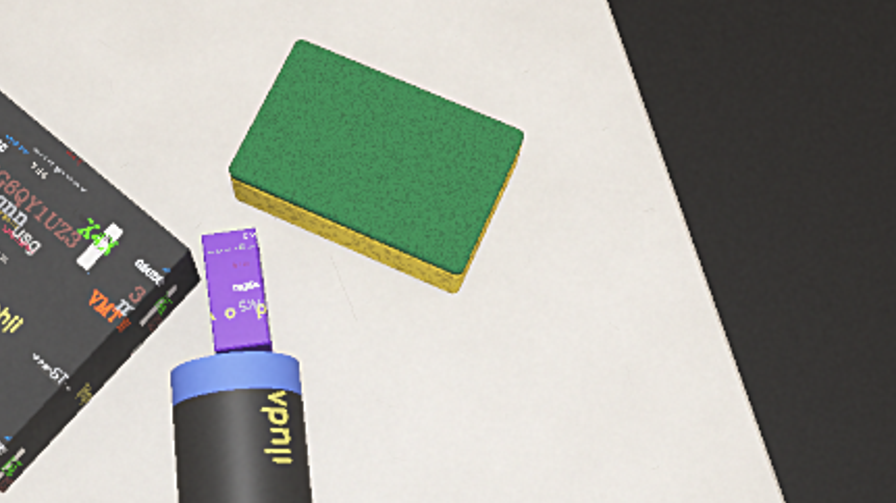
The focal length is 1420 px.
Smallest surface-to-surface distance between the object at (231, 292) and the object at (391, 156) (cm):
1.7
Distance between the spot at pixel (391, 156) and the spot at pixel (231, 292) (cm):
9.1
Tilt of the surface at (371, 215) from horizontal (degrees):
0
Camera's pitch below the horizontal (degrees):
71
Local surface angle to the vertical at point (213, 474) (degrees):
67
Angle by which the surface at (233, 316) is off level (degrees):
0
